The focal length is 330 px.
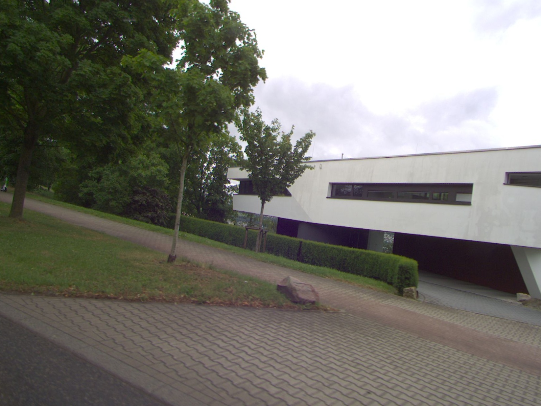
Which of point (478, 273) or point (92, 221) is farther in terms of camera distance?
point (478, 273)

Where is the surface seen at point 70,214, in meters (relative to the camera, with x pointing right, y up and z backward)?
(-9.99, -0.58, -17.32)

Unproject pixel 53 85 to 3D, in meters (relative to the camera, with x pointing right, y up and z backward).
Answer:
(-5.24, 2.74, -8.49)

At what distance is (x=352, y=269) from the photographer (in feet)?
48.7

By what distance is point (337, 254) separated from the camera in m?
15.8

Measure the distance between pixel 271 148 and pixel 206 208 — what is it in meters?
26.9

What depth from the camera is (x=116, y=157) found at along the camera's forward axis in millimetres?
10639

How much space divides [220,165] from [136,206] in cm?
1590

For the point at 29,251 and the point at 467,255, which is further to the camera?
the point at 467,255

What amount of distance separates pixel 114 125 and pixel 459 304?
10.7 meters

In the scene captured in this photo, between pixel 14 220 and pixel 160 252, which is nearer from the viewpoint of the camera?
pixel 160 252

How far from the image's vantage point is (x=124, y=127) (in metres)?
10.2

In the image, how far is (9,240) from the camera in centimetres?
712

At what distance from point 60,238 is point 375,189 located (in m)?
17.5

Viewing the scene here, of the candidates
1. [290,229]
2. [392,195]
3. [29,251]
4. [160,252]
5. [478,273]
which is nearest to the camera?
[29,251]

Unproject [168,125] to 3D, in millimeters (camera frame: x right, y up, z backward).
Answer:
(-2313, 1689, -7808)

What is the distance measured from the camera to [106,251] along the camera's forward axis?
7.52 meters

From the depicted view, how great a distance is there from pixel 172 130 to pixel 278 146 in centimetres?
657

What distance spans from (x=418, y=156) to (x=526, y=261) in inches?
289

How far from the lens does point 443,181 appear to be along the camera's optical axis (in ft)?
56.7

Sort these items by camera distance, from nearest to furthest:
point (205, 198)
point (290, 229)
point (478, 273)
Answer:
point (478, 273) → point (290, 229) → point (205, 198)

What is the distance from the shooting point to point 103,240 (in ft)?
32.3

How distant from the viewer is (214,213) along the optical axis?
42540 mm
